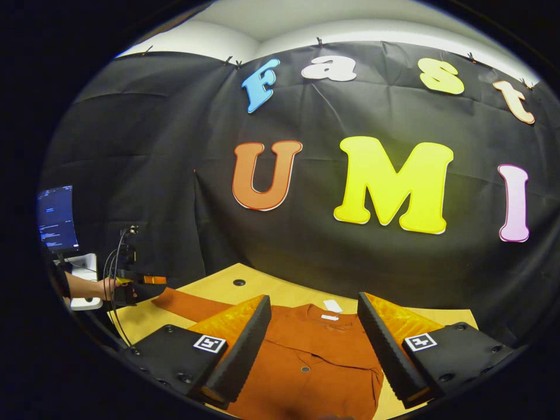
> Does the camera see the point at (213, 216) at a greater distance than the point at (339, 292)? Reply YES or NO.
YES
> Does the camera see the wooden table @ (214, 280) at a greater distance than the point at (397, 216)? Reply YES or NO.
YES
> Does the camera see the point at (428, 328) at a greater distance than the point at (358, 160)? Reply YES or NO.
NO
> What's the length of the vector from the point at (339, 292) to the wooden table @ (214, 280)? Roughly is fine.
0.53 m
